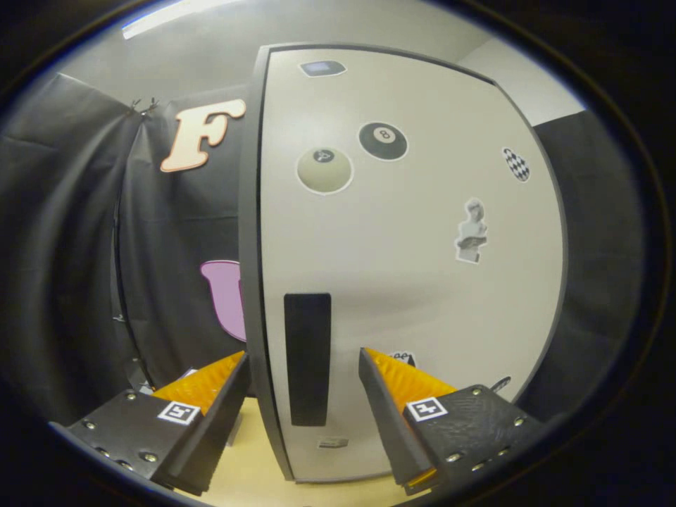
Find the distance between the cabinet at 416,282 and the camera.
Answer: I'd estimate 17.5 cm.
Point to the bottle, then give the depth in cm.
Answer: I can't tell, because I don't see any bottle.
